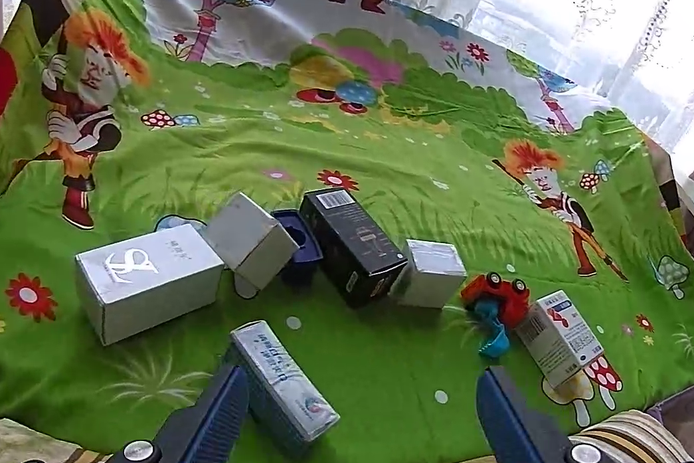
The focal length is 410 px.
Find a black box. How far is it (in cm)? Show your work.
Location: (358, 247)
Edges: (320, 266), (374, 219)
Span in the image = √((374 − 320)² + (266 − 219)²) = 72 px
Real span ≈ 5.2 cm
Depth = focal length × real span / span in the image = 410 × 5.2 / 72 = 29.6 cm
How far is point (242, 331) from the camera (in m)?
0.211
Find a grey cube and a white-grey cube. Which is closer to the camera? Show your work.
Grey cube: at (254, 243), depth ≈ 23.8 cm
White-grey cube: at (430, 274), depth ≈ 28.8 cm
Depths: 23.8 < 28.8
Closer to the camera: grey cube
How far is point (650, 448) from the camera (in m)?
0.216
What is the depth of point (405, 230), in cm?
37.5
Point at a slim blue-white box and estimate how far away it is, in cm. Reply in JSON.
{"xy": [281, 387], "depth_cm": 19.8}
